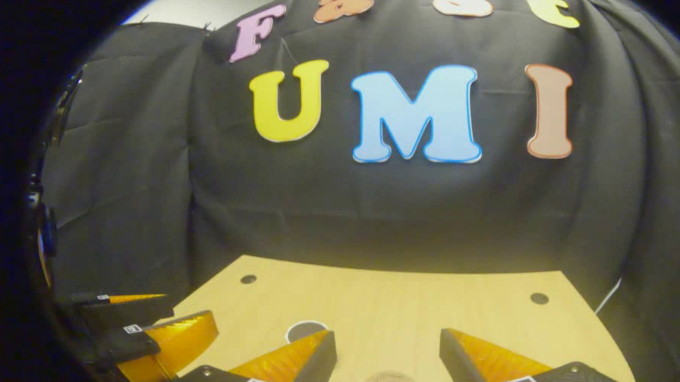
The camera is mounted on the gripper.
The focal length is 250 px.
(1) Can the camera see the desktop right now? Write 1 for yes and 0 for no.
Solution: 1
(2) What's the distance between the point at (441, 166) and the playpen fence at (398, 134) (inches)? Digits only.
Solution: Not visible.
